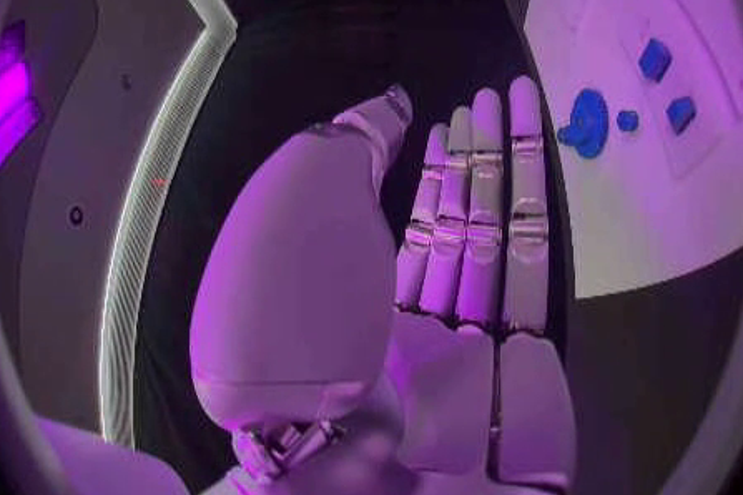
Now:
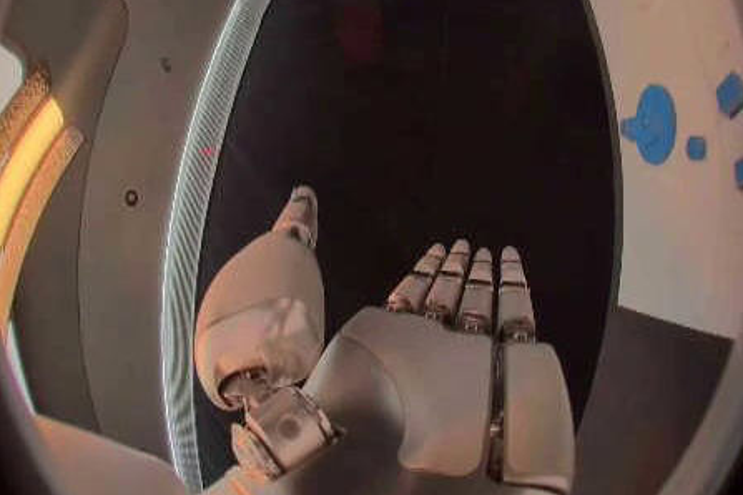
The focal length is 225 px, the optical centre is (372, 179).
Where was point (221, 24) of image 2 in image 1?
[186, 53]
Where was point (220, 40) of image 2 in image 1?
[182, 69]
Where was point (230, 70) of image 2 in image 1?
[188, 102]
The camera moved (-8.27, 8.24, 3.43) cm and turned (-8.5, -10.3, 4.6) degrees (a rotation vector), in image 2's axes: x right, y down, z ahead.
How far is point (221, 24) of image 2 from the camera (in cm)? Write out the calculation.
Same point in image 1: (186, 53)
Lens distortion: too large to triangulate
Depth by eye ≈ 118.0 cm
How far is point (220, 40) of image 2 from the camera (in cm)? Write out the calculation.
Same point in image 1: (182, 69)
Lens distortion: too large to triangulate
Depth by eye ≈ 119.5 cm
